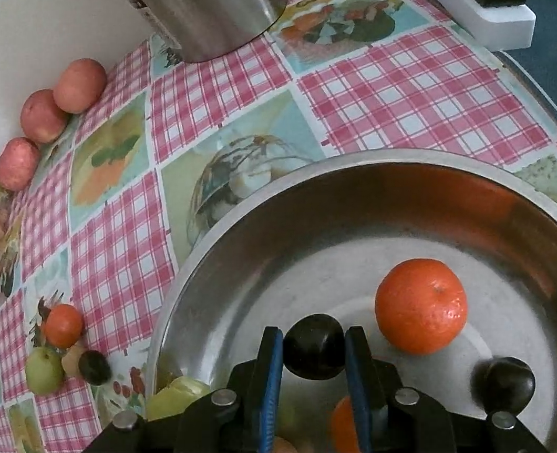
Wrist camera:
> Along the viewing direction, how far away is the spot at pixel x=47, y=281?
26.9 cm
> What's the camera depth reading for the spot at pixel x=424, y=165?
12.8 cm
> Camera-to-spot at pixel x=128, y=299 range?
21.1 cm
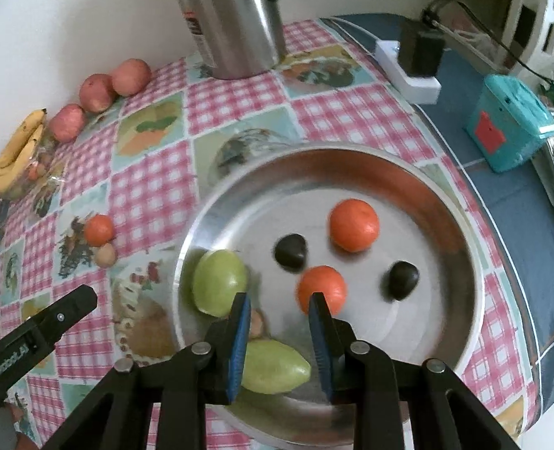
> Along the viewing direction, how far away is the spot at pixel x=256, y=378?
12.6 cm
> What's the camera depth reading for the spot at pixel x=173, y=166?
26.6 cm
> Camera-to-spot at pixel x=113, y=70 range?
35.1 cm
